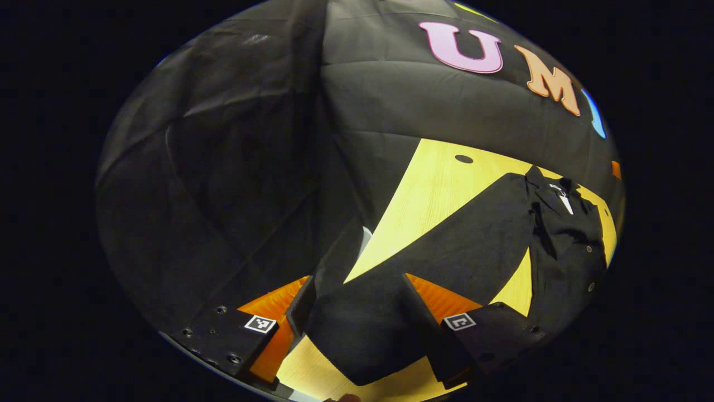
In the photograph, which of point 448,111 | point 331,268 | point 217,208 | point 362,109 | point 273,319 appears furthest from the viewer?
point 331,268

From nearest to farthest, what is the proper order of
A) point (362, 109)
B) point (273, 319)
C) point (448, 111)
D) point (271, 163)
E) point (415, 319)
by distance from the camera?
point (273, 319) → point (415, 319) → point (271, 163) → point (448, 111) → point (362, 109)

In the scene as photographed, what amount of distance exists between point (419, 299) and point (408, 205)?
23.6cm

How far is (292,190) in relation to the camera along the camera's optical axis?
576 millimetres

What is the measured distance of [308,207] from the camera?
676 millimetres

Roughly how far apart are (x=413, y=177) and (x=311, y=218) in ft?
1.513

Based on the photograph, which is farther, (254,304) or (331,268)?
(331,268)

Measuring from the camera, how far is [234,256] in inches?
14.23

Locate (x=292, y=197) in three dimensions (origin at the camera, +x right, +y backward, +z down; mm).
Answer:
(-221, -575, -18)

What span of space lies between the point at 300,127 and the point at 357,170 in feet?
1.405

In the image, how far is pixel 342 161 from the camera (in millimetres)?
944

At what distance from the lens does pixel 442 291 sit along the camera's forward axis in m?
0.101

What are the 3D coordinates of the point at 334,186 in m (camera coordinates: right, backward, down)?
(-0.113, -0.884, -0.094)

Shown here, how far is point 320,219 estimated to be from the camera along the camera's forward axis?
77.2cm

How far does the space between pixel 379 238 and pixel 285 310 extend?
0.194m

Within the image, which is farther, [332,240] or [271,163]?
[332,240]

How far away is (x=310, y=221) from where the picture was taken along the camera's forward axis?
69.4 cm

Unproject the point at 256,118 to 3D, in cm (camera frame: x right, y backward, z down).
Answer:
(-27.6, -37.9, -26.5)

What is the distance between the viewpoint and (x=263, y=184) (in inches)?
18.01

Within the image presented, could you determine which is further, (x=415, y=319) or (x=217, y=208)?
(x=217, y=208)

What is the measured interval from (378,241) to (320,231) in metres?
0.565

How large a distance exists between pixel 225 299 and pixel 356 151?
2.914ft

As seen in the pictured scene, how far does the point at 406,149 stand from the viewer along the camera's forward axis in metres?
0.757
